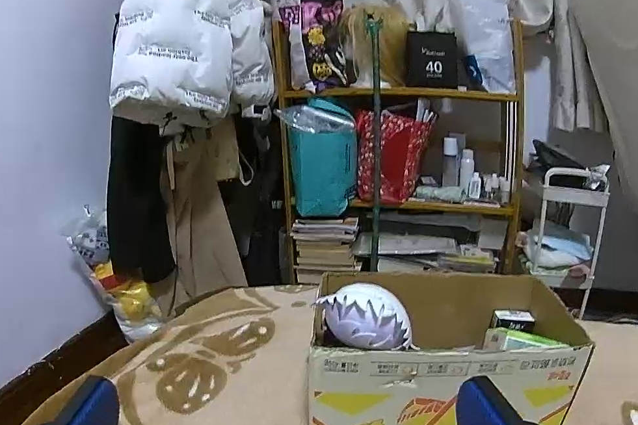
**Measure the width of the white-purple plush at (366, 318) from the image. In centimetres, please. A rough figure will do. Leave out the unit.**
6

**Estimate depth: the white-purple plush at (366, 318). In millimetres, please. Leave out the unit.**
267

